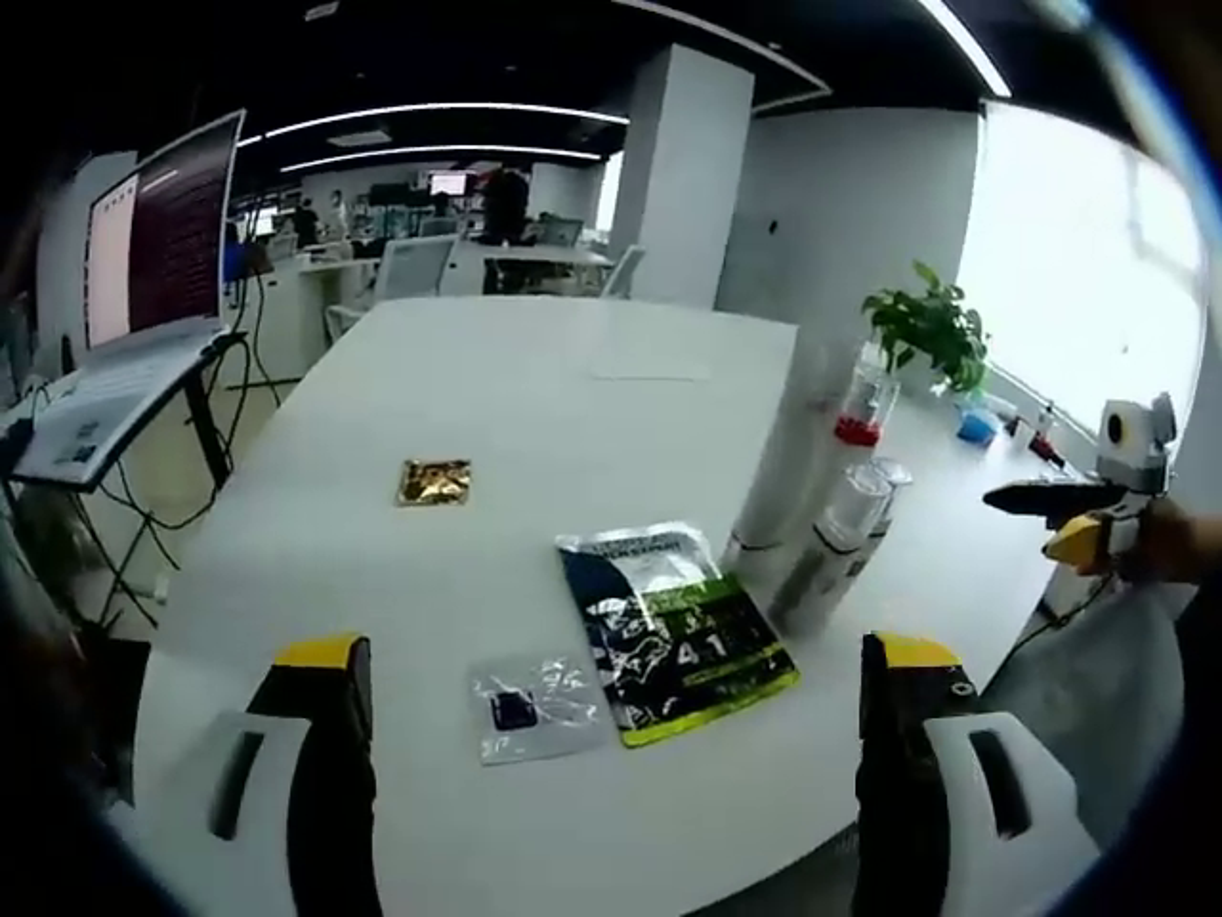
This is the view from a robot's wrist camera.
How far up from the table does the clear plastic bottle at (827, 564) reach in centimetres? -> 11.9 cm
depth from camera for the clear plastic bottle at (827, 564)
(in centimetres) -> 20.2 cm
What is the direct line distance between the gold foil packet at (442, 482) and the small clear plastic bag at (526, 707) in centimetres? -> 20.8 cm
